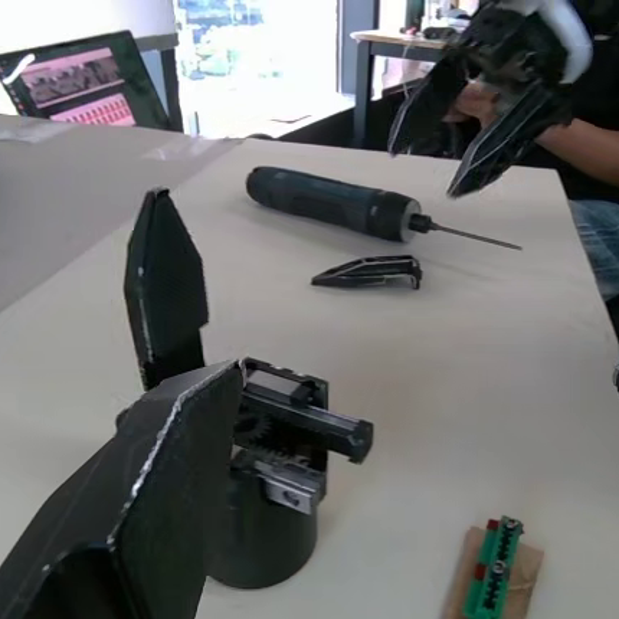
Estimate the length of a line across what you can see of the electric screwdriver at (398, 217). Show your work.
True size ≈ 25.9 cm
Endpoints: (246, 180), (520, 248)
Size in pixels = √((520 - 246)² + (248 - 180)²) = 282 px
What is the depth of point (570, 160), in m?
0.763
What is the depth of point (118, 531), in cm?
5.8
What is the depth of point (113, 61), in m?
1.059
